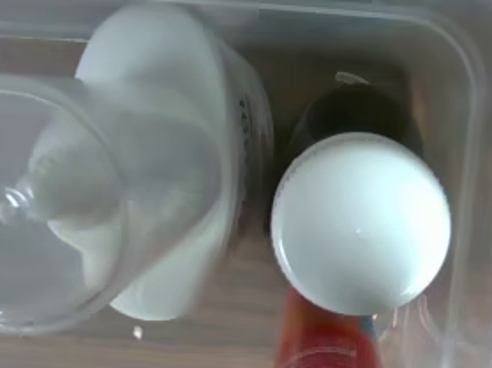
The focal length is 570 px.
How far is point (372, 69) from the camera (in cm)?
19.9
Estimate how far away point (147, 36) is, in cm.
10.3
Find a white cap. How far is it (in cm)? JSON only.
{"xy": [360, 206], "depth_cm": 9.2}
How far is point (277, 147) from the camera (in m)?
0.20
